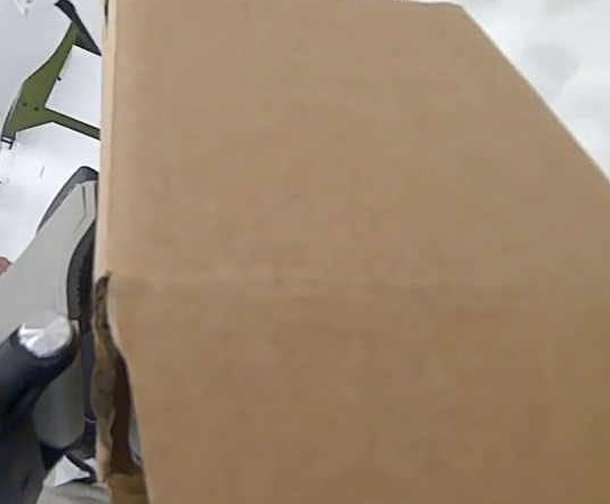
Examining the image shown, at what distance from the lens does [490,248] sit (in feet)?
0.273

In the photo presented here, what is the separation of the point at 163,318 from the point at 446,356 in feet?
0.112

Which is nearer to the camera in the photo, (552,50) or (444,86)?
(444,86)

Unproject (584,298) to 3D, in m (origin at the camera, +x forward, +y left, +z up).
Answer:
(0.082, -0.035, -0.005)

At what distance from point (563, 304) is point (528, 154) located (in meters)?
0.029

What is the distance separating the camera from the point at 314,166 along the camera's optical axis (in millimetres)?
85

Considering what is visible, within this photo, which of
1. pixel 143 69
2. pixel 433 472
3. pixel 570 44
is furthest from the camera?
pixel 570 44

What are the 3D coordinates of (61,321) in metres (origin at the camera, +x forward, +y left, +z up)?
(0.079, 0.037, -0.011)

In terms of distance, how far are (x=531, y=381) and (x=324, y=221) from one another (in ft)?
0.100

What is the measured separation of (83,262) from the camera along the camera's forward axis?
0.093m

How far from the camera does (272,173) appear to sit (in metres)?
0.081

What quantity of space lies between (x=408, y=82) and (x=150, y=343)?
7.2 cm

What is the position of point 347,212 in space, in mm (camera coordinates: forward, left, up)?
(80, -6, 6)

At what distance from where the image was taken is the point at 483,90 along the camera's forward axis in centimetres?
11.0

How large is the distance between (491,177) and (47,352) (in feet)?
0.238

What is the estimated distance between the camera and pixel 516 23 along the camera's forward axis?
30.0cm

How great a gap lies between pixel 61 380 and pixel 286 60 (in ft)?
0.226

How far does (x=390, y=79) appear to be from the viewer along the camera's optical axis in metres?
0.106

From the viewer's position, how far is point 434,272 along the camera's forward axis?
0.078 metres

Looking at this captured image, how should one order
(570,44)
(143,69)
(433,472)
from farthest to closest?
(570,44)
(143,69)
(433,472)

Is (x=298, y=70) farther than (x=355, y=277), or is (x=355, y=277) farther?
(x=298, y=70)

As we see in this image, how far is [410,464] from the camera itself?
67 mm
